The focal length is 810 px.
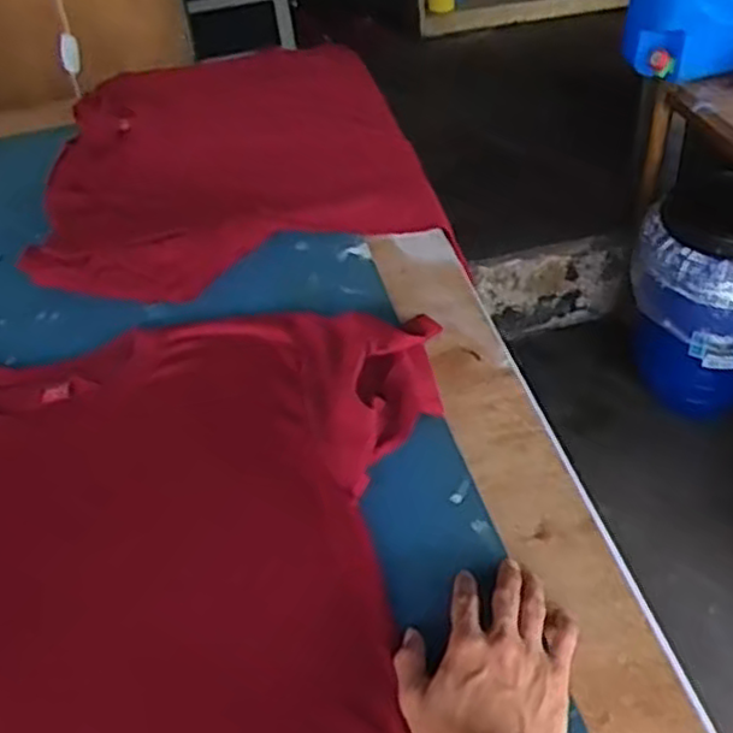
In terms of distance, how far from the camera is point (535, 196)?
1841 mm

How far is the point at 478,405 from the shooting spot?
2.452ft

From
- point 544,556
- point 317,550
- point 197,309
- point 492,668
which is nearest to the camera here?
point 492,668

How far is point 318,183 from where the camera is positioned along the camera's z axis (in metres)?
1.036

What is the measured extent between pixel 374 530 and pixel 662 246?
1114mm

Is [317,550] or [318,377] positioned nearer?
[317,550]

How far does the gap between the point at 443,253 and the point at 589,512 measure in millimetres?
384

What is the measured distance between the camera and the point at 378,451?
2.326 feet

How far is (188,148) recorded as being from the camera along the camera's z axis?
1.100 meters

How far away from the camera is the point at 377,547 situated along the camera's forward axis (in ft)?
2.120

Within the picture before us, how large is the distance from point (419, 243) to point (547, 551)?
1.416 ft

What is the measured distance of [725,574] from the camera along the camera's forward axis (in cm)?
161.9

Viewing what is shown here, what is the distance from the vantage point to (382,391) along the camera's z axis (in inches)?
29.19

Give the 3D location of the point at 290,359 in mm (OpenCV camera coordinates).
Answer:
(-72, -7, 791)

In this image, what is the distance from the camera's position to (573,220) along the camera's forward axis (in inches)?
74.26

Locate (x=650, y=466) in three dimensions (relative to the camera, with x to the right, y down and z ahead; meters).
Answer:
(0.691, 0.243, 1.941)

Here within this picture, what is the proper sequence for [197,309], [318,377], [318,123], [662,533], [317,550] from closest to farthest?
1. [317,550]
2. [318,377]
3. [197,309]
4. [318,123]
5. [662,533]

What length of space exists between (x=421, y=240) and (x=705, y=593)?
3.231ft

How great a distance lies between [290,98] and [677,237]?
0.795m

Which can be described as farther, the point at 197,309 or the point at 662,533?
the point at 662,533

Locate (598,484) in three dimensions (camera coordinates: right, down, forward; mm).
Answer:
(570, 289, 1969)

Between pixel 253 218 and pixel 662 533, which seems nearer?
pixel 253 218

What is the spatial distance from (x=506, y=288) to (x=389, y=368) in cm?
122.6
